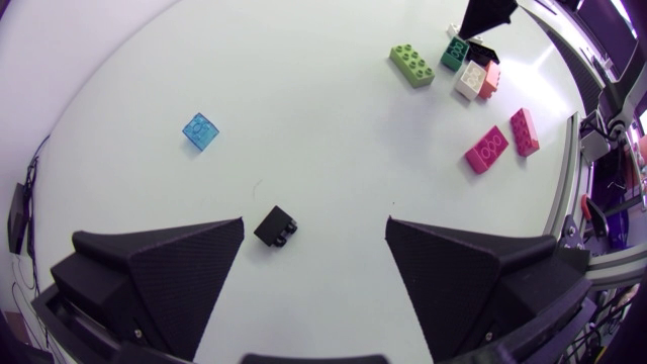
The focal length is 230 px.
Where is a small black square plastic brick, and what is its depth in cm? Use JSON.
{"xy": [275, 226], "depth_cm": 18.4}
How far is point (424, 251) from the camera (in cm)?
7.6
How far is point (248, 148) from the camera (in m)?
0.24
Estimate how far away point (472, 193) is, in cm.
21.2
